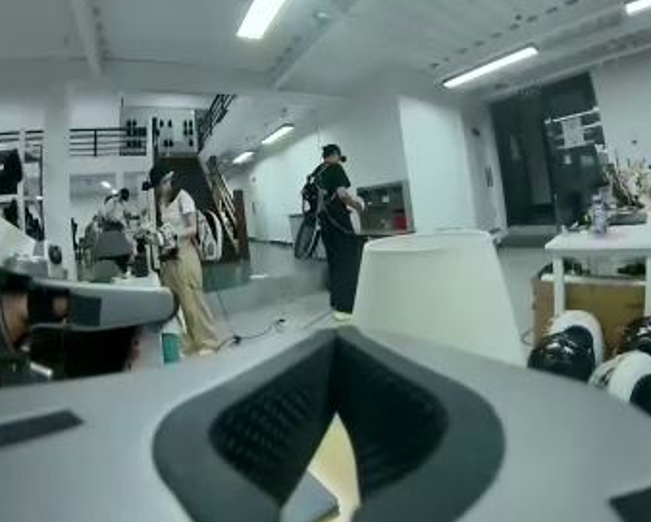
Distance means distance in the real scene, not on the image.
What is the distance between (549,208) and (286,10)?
4886 mm

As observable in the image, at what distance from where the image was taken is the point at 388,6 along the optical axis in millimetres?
2017

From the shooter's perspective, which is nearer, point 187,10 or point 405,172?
point 187,10

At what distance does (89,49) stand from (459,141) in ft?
15.719

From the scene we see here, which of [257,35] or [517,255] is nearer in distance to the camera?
[257,35]

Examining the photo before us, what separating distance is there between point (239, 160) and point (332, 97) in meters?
2.329

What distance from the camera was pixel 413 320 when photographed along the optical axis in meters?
0.278

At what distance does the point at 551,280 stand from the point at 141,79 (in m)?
4.137

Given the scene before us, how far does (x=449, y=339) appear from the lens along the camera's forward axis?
265mm

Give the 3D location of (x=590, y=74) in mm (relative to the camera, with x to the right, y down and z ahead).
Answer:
(4074, -2544, 2809)

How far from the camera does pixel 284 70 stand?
114.56 inches

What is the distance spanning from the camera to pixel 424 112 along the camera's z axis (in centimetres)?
348.6

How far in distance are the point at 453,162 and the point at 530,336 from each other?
9.105 feet

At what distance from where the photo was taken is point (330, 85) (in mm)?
3782

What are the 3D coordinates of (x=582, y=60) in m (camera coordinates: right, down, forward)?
(3.706, -2.577, 2.594)

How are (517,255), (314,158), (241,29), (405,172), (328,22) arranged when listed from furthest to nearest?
1. (314,158)
2. (517,255)
3. (405,172)
4. (328,22)
5. (241,29)

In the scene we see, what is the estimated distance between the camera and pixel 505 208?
184.51 inches

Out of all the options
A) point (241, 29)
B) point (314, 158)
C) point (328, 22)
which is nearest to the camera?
point (241, 29)

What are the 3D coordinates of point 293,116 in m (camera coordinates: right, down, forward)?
(-0.600, -2.585, 4.794)

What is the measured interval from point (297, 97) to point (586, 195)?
3596 millimetres

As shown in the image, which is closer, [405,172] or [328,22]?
[328,22]

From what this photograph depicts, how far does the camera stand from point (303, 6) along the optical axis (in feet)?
6.396

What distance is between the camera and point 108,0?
1.403m
